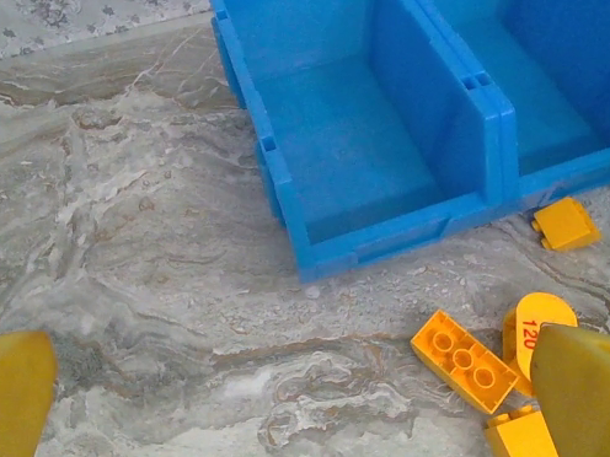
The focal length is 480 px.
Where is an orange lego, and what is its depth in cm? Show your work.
Position in the image: (444, 347)
Opposite edges: (446, 382), (480, 344)
Size in the image = √((480 - 446)² + (382 - 344)²) = 51 px
Physical size ≈ 3.4 cm
Depth = focal length × physical size / size in the image = 480 × 3.4 / 51 = 32.0 cm
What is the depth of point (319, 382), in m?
0.34
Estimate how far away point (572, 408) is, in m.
0.08
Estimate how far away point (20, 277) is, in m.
0.40
